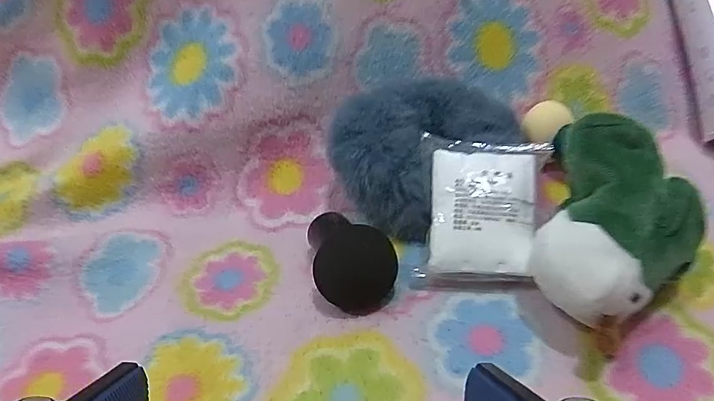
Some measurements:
Between the black sponge puff and the green plush, the one lying at greater depth is the black sponge puff.
The photo places the sealed white packet at a depth of 23.2 cm.
The width across the black sponge puff works out to 3.9 cm.
In this image, the depth of the sloped flower blanket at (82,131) is roughly 32.4 cm.
